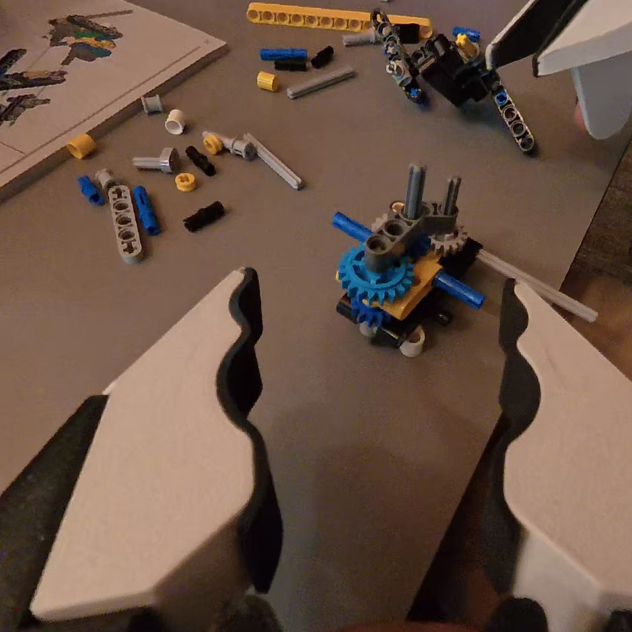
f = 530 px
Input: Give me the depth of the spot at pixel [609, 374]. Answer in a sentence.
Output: The spot at pixel [609, 374] sits 9.0 centimetres from the camera.
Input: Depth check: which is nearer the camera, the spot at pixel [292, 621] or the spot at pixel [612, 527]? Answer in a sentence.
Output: From the camera's viewpoint, the closer of the spot at pixel [292, 621] and the spot at pixel [612, 527] is the spot at pixel [612, 527].
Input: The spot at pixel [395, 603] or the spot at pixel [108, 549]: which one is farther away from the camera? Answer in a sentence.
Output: Of the spot at pixel [395, 603] and the spot at pixel [108, 549], the camera is farther from the spot at pixel [395, 603].
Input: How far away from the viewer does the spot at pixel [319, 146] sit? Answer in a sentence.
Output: The spot at pixel [319, 146] sits 24.2 centimetres from the camera.
